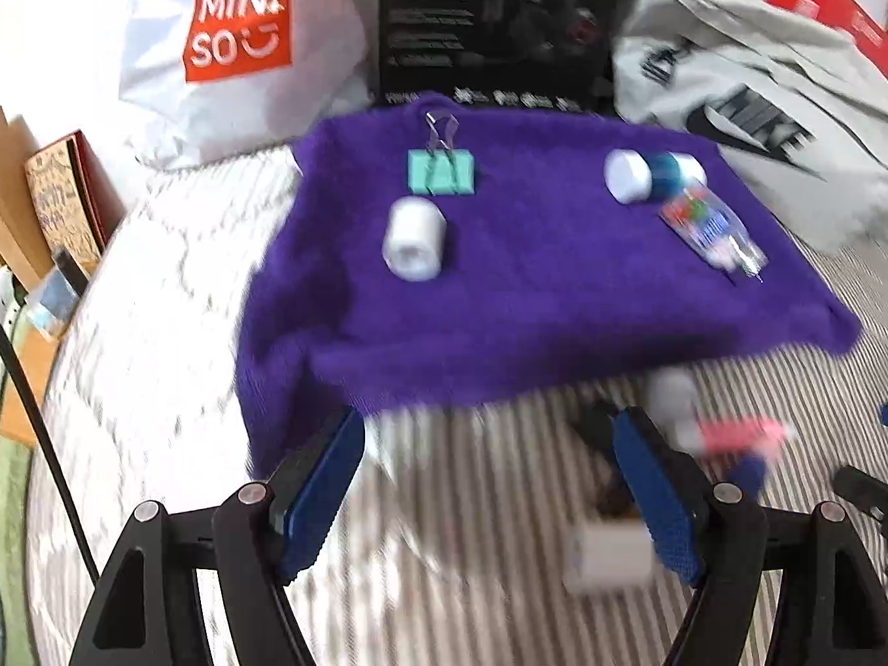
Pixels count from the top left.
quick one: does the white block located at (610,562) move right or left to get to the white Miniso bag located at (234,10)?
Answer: left
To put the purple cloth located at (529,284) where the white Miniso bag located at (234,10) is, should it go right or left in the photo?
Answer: left
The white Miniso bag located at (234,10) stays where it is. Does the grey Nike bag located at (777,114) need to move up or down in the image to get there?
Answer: up
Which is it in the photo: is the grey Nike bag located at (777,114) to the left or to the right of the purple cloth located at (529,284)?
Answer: right
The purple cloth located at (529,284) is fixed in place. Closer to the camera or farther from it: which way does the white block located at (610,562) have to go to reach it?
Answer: farther
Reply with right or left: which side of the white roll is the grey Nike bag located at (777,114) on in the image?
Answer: right
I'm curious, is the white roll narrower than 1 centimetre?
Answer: no
